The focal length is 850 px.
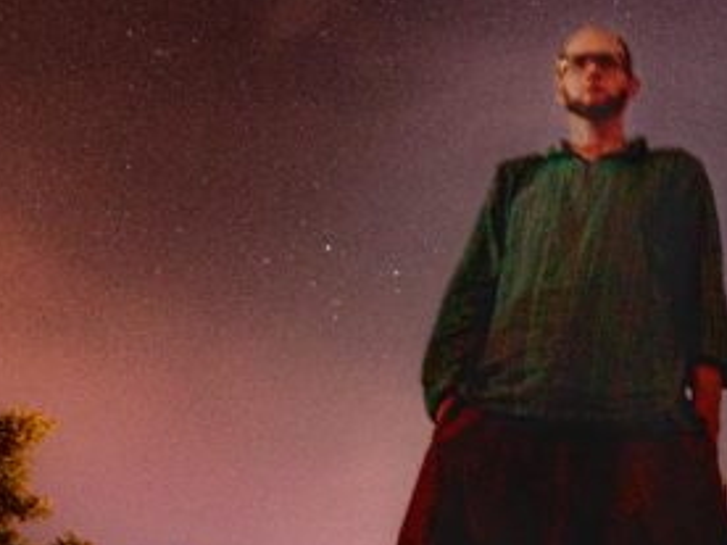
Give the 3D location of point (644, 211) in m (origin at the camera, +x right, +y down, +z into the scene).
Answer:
(0.99, -0.20, 2.81)

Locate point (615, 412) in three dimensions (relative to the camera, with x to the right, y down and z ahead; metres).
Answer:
(0.75, 0.42, 2.43)

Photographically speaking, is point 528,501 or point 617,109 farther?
point 617,109

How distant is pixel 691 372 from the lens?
100 inches

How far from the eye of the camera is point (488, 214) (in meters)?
3.17

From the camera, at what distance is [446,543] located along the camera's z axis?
8.04 ft

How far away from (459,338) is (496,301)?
7.2 inches

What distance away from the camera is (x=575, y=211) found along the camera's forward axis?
2.89m

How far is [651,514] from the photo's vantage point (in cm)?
225

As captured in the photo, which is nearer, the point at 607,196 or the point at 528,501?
the point at 528,501

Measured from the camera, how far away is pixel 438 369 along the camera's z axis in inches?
110

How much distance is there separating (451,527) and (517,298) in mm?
729

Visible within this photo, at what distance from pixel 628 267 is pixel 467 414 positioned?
69cm

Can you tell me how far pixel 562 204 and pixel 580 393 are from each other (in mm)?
763

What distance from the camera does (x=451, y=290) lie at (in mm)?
3025

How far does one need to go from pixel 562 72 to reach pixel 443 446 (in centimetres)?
152

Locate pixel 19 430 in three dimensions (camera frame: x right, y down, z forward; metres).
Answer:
(-9.31, 4.47, 29.95)

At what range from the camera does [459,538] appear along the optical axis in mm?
2439

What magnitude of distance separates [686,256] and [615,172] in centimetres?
41

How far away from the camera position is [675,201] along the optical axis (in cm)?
284
